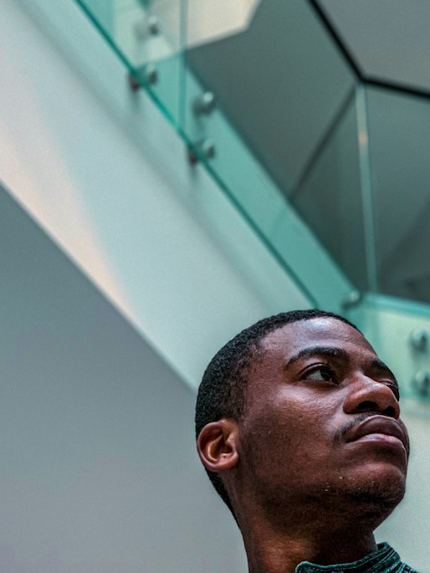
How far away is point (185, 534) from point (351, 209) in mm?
1259

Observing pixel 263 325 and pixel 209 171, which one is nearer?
pixel 263 325

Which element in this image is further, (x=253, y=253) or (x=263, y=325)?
(x=253, y=253)

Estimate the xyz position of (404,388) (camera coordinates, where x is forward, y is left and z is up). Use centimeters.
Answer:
(354, -56, -30)

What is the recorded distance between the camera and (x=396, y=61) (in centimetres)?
670

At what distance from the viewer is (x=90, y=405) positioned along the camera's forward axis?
8.82 ft

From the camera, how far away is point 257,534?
151 cm

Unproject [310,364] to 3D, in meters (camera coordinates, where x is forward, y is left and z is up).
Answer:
(1.60, -0.13, -0.10)

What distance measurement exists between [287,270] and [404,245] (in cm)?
169

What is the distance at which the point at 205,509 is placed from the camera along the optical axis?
9.57ft

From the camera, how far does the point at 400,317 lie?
3669 millimetres

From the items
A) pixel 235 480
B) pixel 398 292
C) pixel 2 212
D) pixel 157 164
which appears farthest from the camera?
pixel 398 292

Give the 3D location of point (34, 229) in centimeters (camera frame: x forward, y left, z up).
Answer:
(238, 35, 11)

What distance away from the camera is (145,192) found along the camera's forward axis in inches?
110

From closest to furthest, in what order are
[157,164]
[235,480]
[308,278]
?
[235,480] → [157,164] → [308,278]

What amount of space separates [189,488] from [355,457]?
58.1 inches

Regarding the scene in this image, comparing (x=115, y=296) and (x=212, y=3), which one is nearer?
(x=115, y=296)

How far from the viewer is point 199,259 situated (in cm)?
293

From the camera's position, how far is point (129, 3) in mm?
2874

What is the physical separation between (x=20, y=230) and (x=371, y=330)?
4.90 ft

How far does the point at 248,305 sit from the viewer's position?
3.07 m

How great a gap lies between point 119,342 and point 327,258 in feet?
3.68

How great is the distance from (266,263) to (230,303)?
27 cm
